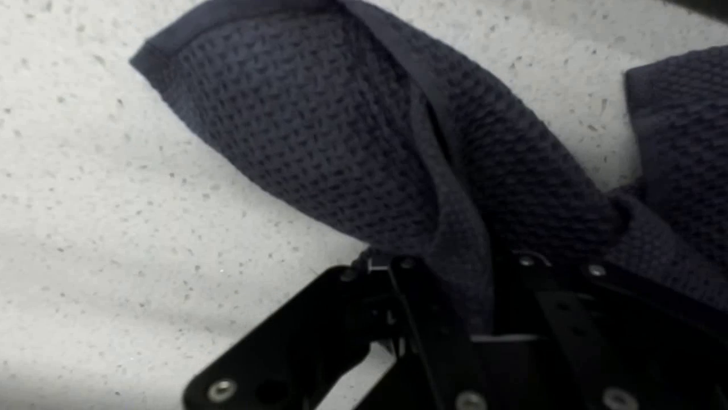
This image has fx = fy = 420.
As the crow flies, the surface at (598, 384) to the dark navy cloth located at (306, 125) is 102 millimetres.
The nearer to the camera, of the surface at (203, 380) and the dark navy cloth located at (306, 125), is the surface at (203, 380).
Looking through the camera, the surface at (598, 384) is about 73 millimetres away.
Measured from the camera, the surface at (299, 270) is 185 millimetres away.
